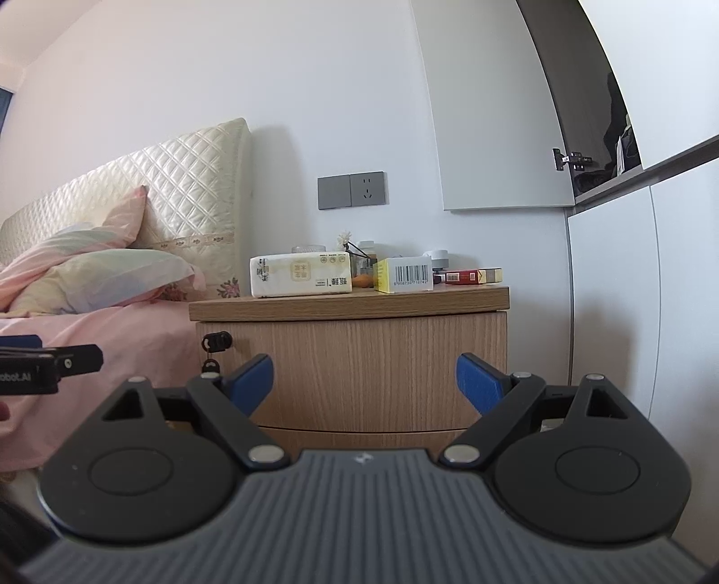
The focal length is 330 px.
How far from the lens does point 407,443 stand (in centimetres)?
35.9

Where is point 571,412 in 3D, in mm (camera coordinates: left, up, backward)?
(-49, -32, -64)

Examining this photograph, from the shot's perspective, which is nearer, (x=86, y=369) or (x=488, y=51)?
(x=86, y=369)

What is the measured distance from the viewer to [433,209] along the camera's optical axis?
2.546ft

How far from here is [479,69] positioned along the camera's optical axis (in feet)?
2.37

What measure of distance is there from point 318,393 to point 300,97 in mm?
787

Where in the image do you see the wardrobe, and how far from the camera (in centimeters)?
(629, 292), 46.3 centimeters

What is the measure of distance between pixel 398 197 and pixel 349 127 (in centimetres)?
23.1

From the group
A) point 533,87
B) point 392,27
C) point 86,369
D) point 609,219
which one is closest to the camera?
point 86,369

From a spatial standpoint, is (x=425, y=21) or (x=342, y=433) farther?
(x=425, y=21)

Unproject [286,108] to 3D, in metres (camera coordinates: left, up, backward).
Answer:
(0.218, 0.471, -0.826)

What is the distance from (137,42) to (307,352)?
154.6cm

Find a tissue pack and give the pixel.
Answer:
(301,274)

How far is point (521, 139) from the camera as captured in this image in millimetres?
712

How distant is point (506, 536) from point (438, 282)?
2.014ft

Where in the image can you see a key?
(209, 366)

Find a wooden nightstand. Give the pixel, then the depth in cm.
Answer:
(351, 303), 35.8 cm

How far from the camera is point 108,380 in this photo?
1.032 feet

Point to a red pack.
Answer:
(468,276)

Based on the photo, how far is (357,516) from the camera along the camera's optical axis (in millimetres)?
41

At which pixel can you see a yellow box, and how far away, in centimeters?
(405,274), 35.8 centimeters

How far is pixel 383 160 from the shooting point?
0.79m

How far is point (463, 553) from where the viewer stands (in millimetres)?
33
